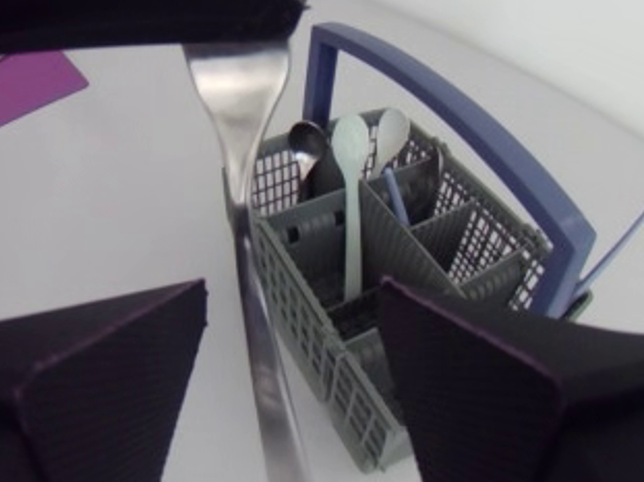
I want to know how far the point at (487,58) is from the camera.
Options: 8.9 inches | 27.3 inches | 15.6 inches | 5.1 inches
27.3 inches
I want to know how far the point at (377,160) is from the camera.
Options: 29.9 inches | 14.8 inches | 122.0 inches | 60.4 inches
14.8 inches
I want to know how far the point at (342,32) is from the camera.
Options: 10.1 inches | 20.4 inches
10.1 inches
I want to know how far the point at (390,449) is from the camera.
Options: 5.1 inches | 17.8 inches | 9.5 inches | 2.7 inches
9.5 inches
